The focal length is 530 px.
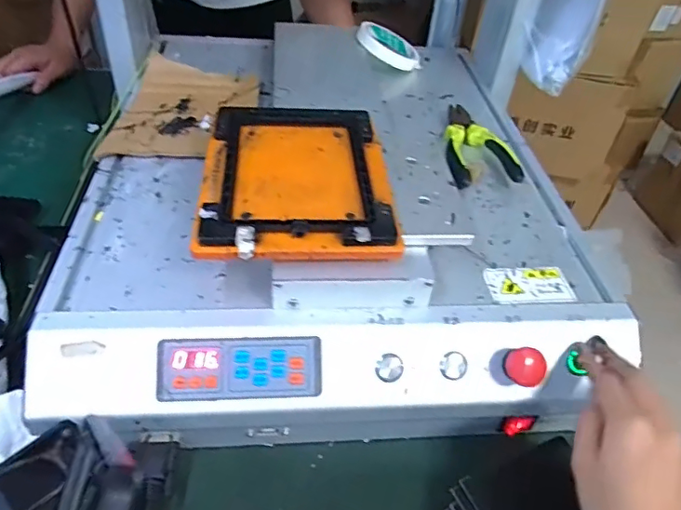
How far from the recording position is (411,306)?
409 mm

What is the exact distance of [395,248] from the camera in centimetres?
39.1

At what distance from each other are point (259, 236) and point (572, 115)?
1.389 metres

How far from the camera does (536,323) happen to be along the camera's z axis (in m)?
0.411

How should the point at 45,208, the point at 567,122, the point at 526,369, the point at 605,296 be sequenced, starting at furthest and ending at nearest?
the point at 567,122 → the point at 45,208 → the point at 605,296 → the point at 526,369

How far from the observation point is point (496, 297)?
0.429 m

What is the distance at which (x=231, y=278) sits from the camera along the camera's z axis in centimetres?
42.1

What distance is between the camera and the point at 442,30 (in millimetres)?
817

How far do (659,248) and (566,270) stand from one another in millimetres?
1706

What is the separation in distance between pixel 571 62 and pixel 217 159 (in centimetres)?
44.4

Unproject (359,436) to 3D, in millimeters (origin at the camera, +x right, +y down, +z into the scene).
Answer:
(17, 157, 461)

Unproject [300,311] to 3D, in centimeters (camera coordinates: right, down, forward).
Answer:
(-3.0, 4.2, 39.9)

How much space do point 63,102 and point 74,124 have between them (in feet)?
0.170

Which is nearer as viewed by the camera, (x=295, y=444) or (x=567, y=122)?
(x=295, y=444)

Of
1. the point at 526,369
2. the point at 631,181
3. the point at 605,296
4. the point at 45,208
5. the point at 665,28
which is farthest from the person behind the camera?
the point at 631,181

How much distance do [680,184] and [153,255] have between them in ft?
6.371

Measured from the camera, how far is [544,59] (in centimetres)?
64.6

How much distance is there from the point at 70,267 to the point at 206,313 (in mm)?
121

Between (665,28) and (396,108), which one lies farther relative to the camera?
(665,28)

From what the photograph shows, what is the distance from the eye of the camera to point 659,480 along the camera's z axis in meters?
0.312

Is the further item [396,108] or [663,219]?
[663,219]

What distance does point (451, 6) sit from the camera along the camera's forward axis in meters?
0.788

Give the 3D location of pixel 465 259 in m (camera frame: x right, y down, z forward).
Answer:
(0.107, 0.004, 0.454)
